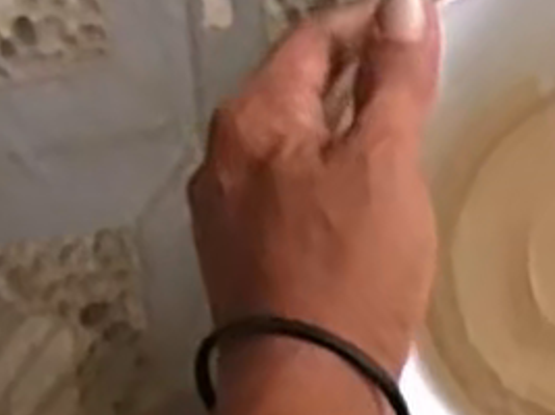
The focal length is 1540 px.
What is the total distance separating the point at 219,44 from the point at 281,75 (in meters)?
0.213

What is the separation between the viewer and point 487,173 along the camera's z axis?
0.653m

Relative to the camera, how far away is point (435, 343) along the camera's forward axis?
0.654 meters

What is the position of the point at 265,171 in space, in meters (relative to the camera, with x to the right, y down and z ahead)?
(-0.003, -0.011, 0.455)

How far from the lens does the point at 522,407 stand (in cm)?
64.2

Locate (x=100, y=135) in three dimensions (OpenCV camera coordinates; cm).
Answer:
(-7.8, -3.2, 70.6)

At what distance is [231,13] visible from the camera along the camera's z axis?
696 millimetres

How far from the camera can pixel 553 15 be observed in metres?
0.647

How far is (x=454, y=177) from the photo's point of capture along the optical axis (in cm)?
65.5

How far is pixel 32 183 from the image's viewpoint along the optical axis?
0.713 meters

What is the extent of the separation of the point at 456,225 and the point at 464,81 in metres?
0.061

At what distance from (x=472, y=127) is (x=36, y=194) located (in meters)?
0.201

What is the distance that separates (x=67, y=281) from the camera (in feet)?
2.319

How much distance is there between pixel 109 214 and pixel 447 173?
0.509 ft

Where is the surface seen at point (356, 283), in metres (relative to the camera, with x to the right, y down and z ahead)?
(0.022, 0.022, 0.439)

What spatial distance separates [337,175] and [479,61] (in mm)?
224

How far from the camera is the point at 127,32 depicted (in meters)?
0.710
